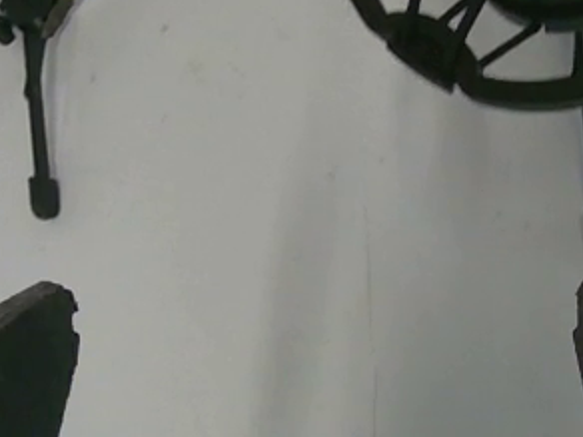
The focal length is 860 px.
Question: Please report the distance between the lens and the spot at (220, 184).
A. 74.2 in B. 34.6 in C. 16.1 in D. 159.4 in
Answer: C

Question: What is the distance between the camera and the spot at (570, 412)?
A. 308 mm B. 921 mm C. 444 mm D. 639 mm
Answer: A

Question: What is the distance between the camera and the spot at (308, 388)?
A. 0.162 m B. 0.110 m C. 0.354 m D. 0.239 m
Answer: C

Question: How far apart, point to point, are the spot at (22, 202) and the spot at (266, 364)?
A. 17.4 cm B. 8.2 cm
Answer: A

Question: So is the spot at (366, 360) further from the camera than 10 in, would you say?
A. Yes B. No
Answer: A

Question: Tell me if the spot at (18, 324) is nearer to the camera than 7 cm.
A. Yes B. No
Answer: B

